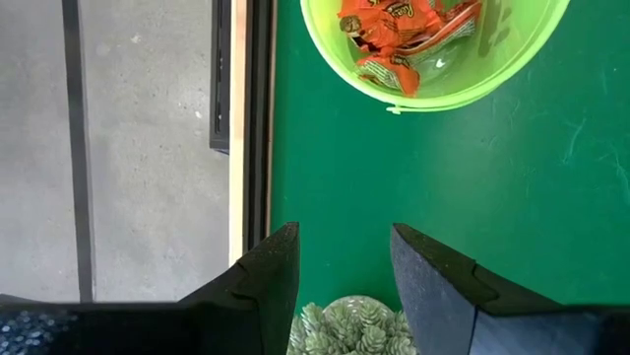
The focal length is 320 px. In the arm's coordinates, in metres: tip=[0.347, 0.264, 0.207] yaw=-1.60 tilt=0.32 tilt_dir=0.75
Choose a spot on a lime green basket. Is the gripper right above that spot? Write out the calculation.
Lime green basket: pixel (517, 25)
Going straight down, the gripper lands at: (377, 174)
Offset right in the picture: about 0.092 m
Offset up in the picture: about 0.108 m
Picture right, in the arm's axes = (cos(yaw), sin(yaw)) = (cos(-1.60), sin(-1.60)) = (-0.029, -1.000)
Picture up, in the arm's axes = (-sin(yaw), cos(yaw)) = (1.000, -0.029)
Move = offset right * picture right + offset up * picture up = 0.092 * (-0.029, -1.000) + 0.108 * (1.000, -0.029) = (0.105, -0.095) m
Target = tip + move = (0.347, 0.264) + (0.105, -0.095) = (0.452, 0.169) m
Distance to move = sqrt(0.105^2 + (-0.095)^2) = 0.142 m
Lined up (within 0.02 m)? 0.142 >= 0.02, so no
